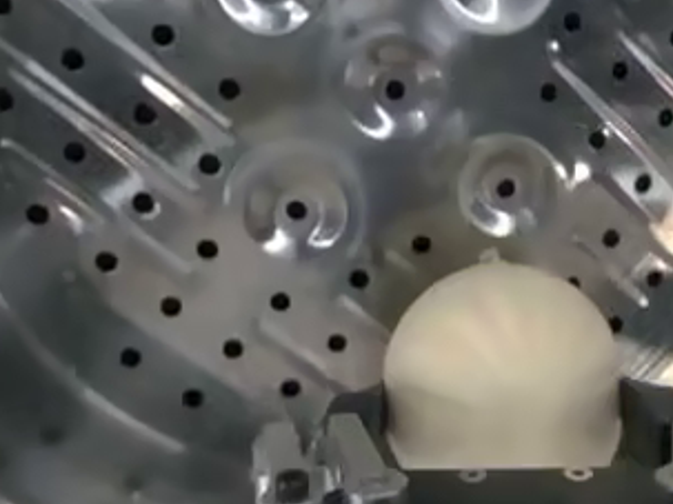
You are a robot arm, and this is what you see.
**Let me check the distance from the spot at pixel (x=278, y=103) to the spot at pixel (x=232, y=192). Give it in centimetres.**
Roughly 3.3 centimetres.

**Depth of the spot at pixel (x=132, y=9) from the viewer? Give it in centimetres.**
Roughly 23.4 centimetres.

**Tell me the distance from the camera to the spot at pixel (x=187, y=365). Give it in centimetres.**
Roughly 26.6 centimetres.

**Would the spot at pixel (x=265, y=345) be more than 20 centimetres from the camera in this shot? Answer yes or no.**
Yes.

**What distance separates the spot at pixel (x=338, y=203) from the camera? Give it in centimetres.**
Roughly 24.9 centimetres.

